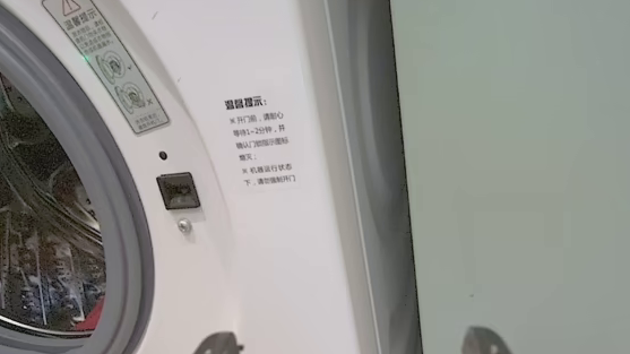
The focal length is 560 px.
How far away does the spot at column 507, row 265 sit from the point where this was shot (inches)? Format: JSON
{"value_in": 11.9}
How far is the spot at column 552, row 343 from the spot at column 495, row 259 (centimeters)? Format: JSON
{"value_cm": 6.9}
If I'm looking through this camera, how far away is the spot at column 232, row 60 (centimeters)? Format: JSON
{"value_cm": 28.5}
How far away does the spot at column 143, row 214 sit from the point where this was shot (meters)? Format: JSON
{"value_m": 0.360}
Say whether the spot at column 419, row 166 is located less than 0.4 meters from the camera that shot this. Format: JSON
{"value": true}
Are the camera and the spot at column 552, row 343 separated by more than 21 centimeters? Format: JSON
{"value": true}
